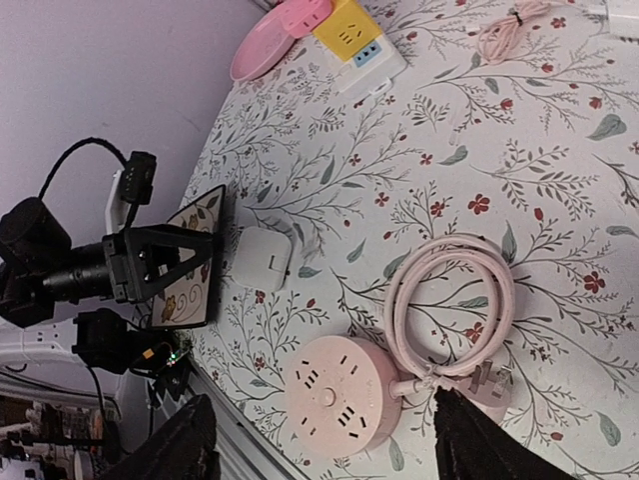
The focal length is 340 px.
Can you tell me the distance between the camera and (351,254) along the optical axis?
311 millimetres

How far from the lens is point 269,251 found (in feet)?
1.174

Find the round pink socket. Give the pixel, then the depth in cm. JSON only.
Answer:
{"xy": [339, 395], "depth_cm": 23.9}

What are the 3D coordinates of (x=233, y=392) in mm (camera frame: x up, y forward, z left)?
(-182, 367, 105)

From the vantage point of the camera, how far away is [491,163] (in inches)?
9.49

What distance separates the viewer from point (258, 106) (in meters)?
0.536

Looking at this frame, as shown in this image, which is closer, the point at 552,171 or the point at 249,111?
the point at 552,171

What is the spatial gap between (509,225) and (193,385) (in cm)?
43.9

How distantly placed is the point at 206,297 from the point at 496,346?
359 mm

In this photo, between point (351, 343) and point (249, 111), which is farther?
point (249, 111)

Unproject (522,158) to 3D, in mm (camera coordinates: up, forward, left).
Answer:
(61, 224, -153)

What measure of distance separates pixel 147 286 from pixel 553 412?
323 millimetres

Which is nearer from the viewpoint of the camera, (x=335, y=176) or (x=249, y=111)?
(x=335, y=176)

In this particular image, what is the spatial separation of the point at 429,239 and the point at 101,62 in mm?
672

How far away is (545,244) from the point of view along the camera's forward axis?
197 mm

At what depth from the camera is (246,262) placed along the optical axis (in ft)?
1.166

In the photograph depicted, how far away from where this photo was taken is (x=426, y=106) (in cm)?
30.0

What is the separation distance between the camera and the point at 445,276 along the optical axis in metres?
0.244
